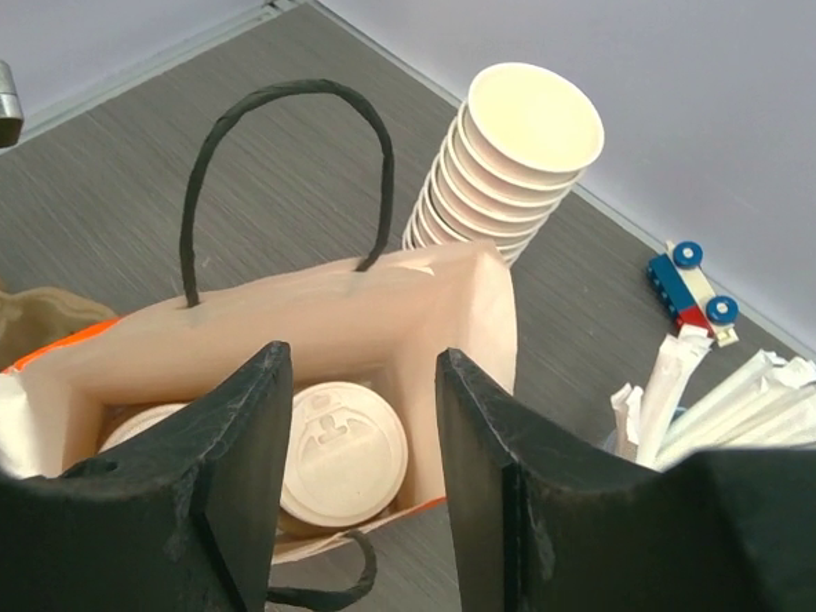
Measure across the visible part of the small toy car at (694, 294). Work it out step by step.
Physical span ≈ 10.6 cm
Edge pixels: (667, 253), (727, 345)
Span in the image = √((727 - 667)² + (345 - 253)²) = 110 px
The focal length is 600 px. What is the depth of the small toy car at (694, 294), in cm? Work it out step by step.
Depth = focal length × physical span / span in the image = 600 × 10.6 / 110 = 57.8 cm
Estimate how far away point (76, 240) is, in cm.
56.8
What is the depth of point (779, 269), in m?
0.609
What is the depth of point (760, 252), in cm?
61.4
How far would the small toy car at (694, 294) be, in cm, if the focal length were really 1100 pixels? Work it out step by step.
Depth = focal length × physical span / span in the image = 1100 × 10.6 / 110 = 106.0 cm
